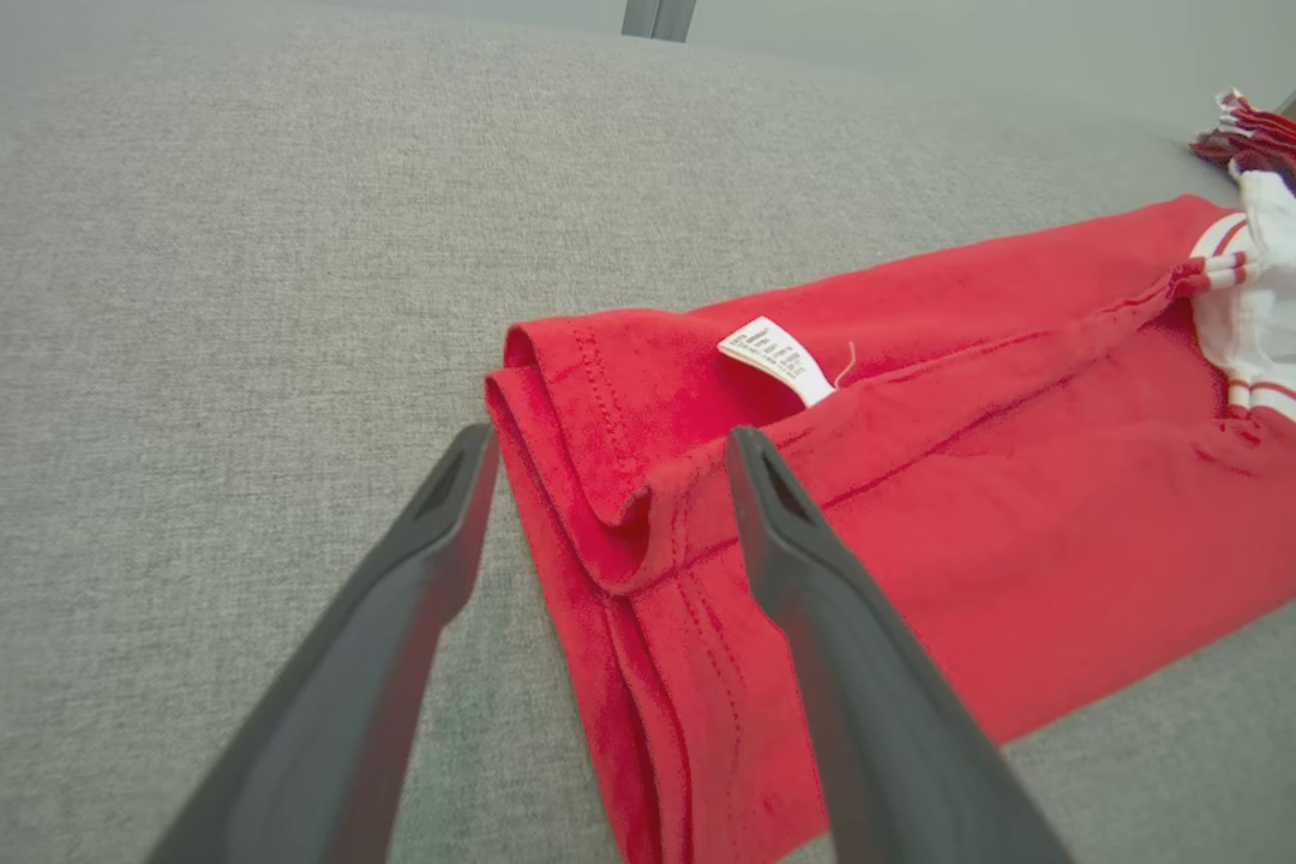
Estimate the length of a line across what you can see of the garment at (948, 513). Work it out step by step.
Actual size ≈ 15.5 cm
Endpoints: (875, 268), (1014, 736)
Apparent size = √((1014 − 875)² + (736 − 268)²) = 488 px
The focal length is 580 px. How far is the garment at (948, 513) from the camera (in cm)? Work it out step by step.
Depth = focal length × actual size / apparent size = 580 × 15.5 / 488 = 18.4 cm
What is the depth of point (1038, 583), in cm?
17.1
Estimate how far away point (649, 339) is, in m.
0.17
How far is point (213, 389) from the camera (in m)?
0.16
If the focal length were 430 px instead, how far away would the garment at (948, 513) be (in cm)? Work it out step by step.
Depth = focal length × actual size / apparent size = 430 × 15.5 / 488 = 13.7 cm
